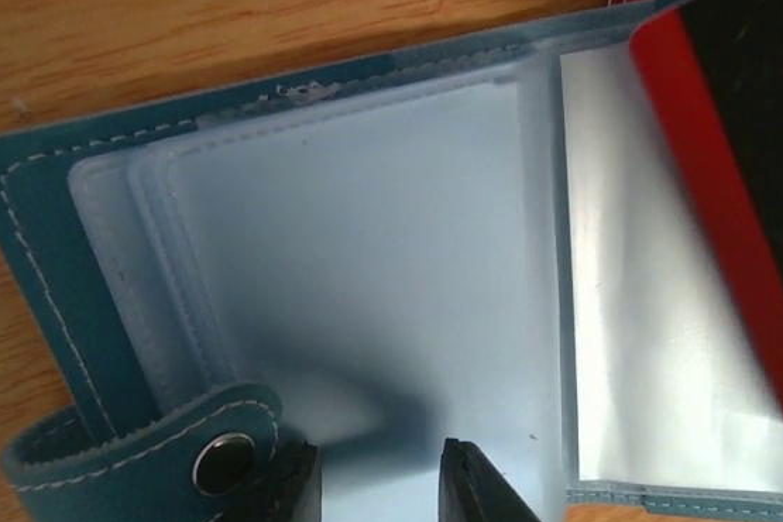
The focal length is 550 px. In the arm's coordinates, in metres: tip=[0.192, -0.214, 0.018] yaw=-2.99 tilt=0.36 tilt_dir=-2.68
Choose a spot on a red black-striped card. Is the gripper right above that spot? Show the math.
Red black-striped card: pixel (734, 62)
Going straight down, the gripper lands at: (373, 458)
Offset right in the picture ≈ 0.038 m
Offset up in the picture ≈ 0.066 m
Picture right, in the arm's axes = (cos(yaw), sin(yaw)) = (cos(-2.99), sin(-2.99)) = (-0.989, -0.151)
Picture up, in the arm's axes = (-sin(yaw), cos(yaw)) = (0.151, -0.989)
Move = offset right × picture right + offset up × picture up = 0.038 × (-0.989, -0.151) + 0.066 × (0.151, -0.989) = (-0.028, -0.071) m
Target = tip + move = (0.192, -0.214) + (-0.028, -0.071) = (0.164, -0.285) m
Distance to move = √((-0.028)² + (-0.071)²) = 0.076 m
Lined up (within 0.02 m)? 0.076 ≥ 0.02, so no
